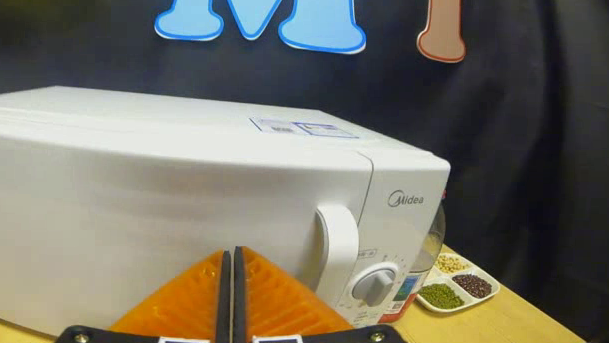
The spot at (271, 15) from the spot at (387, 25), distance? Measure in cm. The distance is about 20.9 centimetres.
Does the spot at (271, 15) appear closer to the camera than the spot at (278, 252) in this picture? No
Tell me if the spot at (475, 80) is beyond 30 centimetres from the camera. Yes
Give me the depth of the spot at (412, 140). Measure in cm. 60.8 centimetres, roughly.
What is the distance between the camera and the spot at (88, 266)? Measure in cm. 15.9 centimetres from the camera.
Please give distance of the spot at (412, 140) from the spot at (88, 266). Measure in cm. That's roughly 57.5 centimetres.
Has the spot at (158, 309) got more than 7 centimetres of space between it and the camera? Yes
